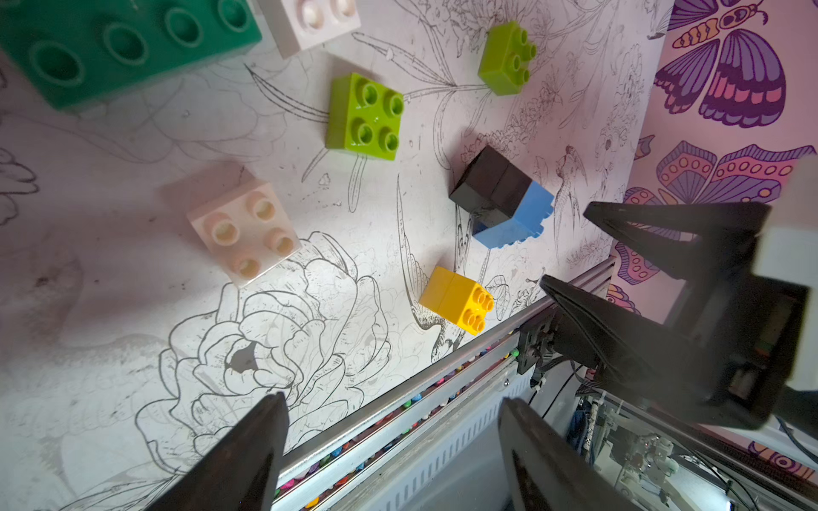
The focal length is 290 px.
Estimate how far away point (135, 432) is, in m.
0.124
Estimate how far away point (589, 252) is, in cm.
47.7
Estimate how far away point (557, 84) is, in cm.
28.1
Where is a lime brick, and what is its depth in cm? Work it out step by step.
Position in the image: (364, 105)
Endpoints: (330, 111), (400, 120)
Size in the image = sqrt((400 - 330)^2 + (120 - 111)^2) = 71 px
True size: about 3.5 cm
Depth = focal length * true size / size in the image = 290 * 3.5 / 71 = 14.3 cm
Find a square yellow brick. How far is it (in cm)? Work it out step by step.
Position in the image: (456, 297)
Endpoints: (429, 282), (485, 314)
Size in the image = sqrt((485 - 429)^2 + (314 - 282)^2) = 64 px
True size: about 4.7 cm
Depth = focal length * true size / size in the image = 290 * 4.7 / 64 = 21.3 cm
